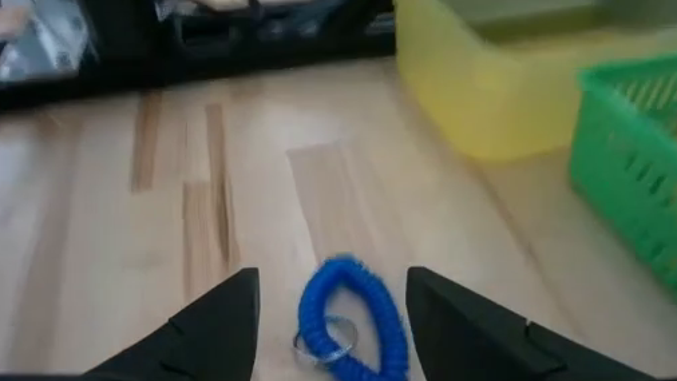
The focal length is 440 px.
> from the fingertips, is the green basket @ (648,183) under 0.21 m away
yes
